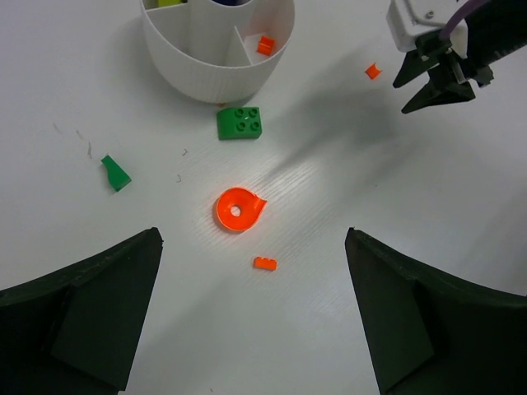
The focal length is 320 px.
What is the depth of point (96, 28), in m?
0.361
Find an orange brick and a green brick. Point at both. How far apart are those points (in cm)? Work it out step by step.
Orange brick: at (265, 45), depth ~ 38.7 cm
Green brick: at (240, 123), depth ~ 36.2 cm
Gap in the image plane ~ 10.4 cm
Depth gap = 38.7 - 36.2 = 2.5 cm
Total distance = sqrt(gap in the image plane**2 + depth gap**2) = sqrt(10.4**2 + 2.5**2) = 10.7 cm
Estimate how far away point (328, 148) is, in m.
0.409
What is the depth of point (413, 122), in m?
0.453
